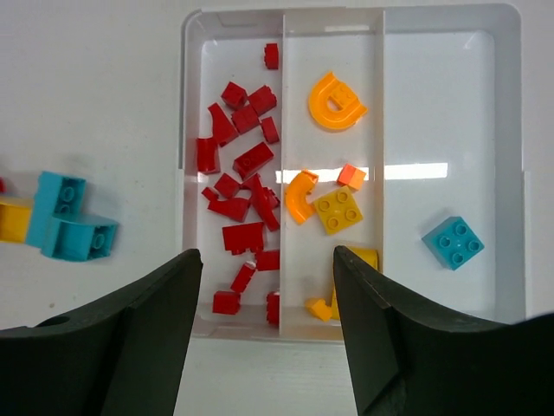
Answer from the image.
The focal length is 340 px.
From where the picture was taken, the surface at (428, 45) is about 30 cm away.
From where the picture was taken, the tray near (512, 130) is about 27 cm away.
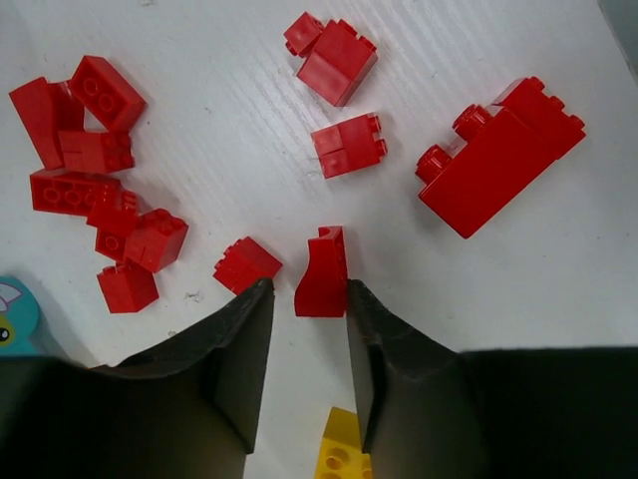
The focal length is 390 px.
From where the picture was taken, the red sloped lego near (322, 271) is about 14 cm away.
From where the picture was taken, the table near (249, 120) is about 15 cm away.
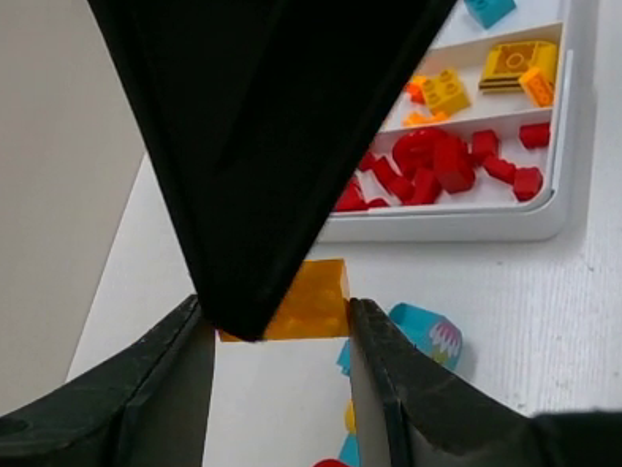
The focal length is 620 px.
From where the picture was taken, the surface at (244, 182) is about 12 cm away.
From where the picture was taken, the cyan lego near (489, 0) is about 54 cm away.
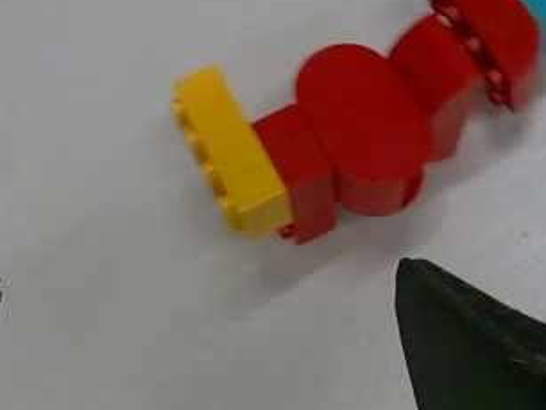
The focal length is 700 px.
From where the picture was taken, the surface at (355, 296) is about 30 cm away.
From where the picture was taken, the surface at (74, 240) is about 35 cm away.
